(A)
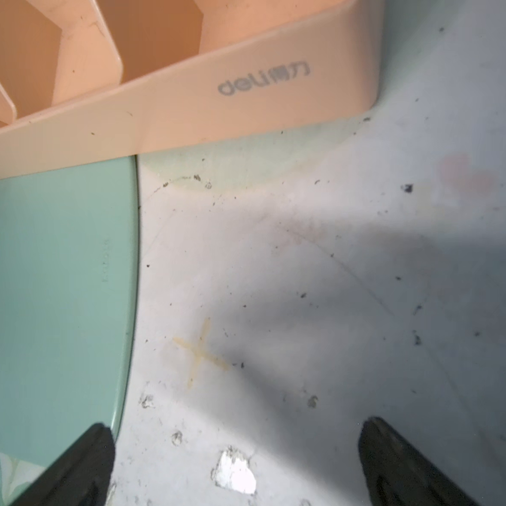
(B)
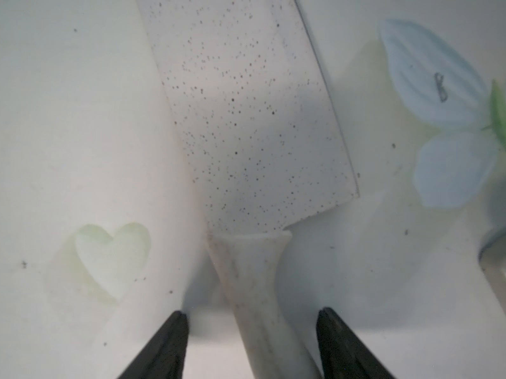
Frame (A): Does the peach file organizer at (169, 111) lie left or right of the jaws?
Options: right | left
left

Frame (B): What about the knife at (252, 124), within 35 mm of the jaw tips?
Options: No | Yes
No

